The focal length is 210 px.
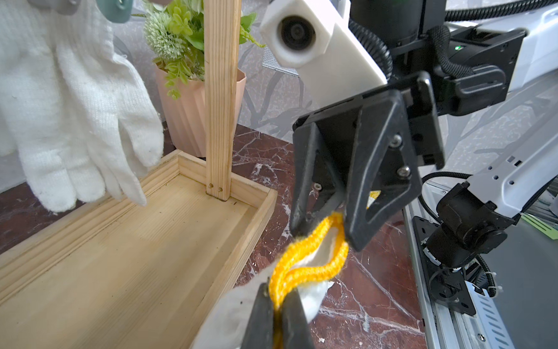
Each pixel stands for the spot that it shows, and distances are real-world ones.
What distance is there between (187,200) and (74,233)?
164mm

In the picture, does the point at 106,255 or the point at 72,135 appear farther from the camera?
the point at 106,255

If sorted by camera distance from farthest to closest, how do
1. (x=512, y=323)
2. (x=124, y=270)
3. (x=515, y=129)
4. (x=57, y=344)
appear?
(x=515, y=129) > (x=512, y=323) > (x=124, y=270) > (x=57, y=344)

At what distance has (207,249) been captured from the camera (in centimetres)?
34.5

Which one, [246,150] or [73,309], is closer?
[73,309]

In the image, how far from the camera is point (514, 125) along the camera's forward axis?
544mm

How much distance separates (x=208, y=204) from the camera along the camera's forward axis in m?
0.420

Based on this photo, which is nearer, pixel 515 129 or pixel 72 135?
pixel 72 135

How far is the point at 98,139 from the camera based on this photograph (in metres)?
0.195

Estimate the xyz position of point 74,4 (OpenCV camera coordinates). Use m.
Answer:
(-0.132, -0.103, 0.137)

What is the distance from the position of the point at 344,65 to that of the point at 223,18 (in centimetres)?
21.4

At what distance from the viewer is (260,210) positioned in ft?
1.210

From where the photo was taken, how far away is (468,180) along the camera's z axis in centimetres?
36.2

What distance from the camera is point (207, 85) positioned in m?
0.325

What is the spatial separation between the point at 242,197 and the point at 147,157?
0.230 m

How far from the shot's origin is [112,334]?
0.242 metres

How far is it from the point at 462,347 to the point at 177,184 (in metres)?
0.544

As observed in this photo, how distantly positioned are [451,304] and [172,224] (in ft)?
1.576

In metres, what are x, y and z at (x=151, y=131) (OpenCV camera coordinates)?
(-0.129, -0.041, 0.216)

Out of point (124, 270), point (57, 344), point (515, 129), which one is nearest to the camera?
point (57, 344)

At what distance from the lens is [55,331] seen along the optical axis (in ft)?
0.772

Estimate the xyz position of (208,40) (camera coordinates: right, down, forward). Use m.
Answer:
(-0.097, -0.172, 0.291)

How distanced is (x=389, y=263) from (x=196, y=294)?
0.340 m
